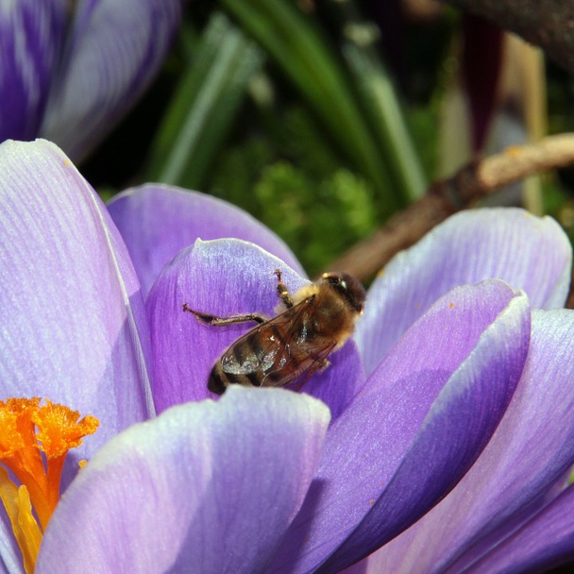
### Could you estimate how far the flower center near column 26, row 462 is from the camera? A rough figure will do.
The flower center near column 26, row 462 lies at roughly 133 millimetres from the camera.

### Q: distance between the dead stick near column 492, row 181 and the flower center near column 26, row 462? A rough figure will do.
The 3D distance between the dead stick near column 492, row 181 and the flower center near column 26, row 462 comes to 75 millimetres.

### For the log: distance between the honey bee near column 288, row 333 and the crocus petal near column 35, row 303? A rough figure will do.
Straight-line distance, the honey bee near column 288, row 333 to the crocus petal near column 35, row 303: 19 millimetres.

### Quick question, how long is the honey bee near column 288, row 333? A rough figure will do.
In the real world, the longest dimension of the honey bee near column 288, row 333 is about 14 millimetres.

